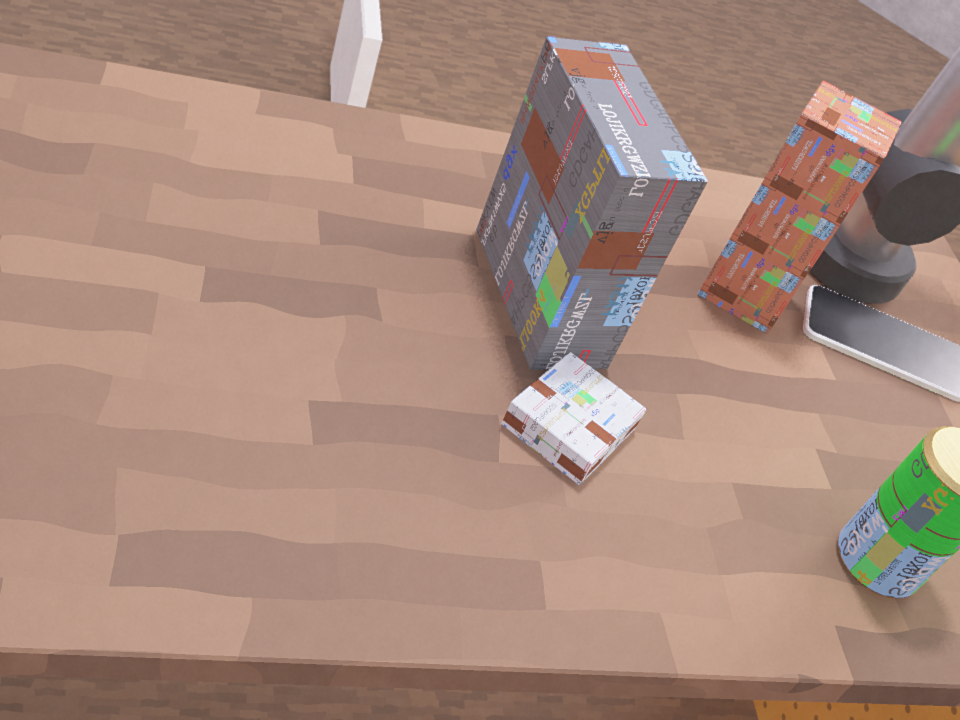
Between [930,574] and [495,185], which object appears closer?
[930,574]

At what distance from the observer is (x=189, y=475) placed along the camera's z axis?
700 mm

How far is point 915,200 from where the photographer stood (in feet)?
3.15

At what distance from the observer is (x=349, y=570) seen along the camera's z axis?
685mm

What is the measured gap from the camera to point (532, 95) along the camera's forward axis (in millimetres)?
842

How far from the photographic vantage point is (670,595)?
74.2cm

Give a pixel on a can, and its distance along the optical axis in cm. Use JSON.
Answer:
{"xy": [908, 520], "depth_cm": 74.5}

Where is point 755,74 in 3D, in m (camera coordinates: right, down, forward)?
(0.740, -0.767, 2.973)

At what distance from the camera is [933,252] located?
3.733ft

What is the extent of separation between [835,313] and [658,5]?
2.30 meters

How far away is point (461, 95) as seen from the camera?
2.50m

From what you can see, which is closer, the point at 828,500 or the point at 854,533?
the point at 854,533

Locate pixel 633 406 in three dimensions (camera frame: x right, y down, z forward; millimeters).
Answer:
(113, 34, 818)

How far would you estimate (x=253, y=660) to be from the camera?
0.63 meters

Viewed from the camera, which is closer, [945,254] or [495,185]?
[495,185]

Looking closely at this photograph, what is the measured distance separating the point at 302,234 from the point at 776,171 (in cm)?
38.0

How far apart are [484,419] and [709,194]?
0.42 metres

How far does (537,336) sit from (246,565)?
0.29 meters
